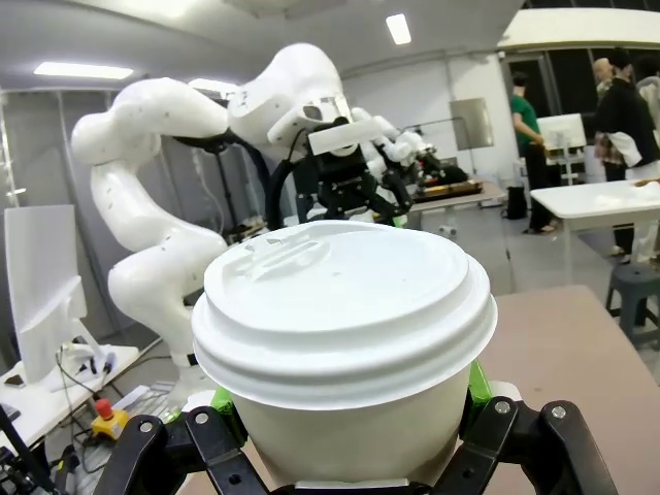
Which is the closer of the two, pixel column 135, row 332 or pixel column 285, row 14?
Pixel column 285, row 14, I think.

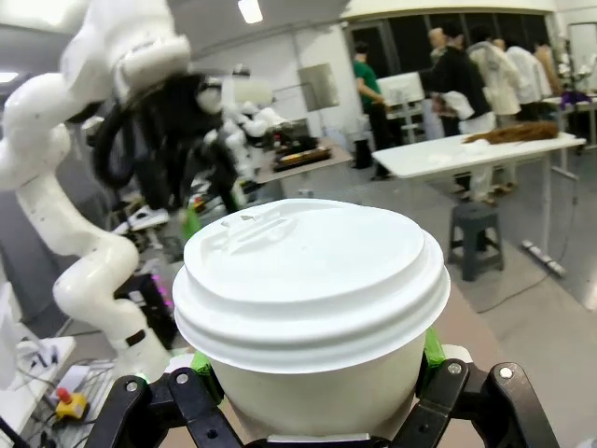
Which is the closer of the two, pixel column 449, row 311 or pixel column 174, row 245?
Pixel column 449, row 311, I think.

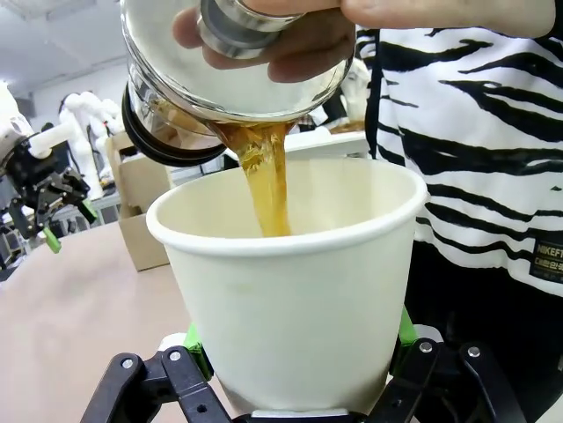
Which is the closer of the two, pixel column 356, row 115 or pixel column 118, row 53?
Pixel column 356, row 115, I think.

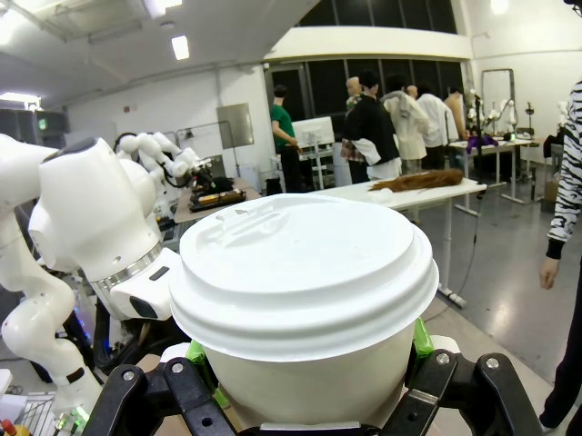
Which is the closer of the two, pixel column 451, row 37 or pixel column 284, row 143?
Pixel column 284, row 143, I think.

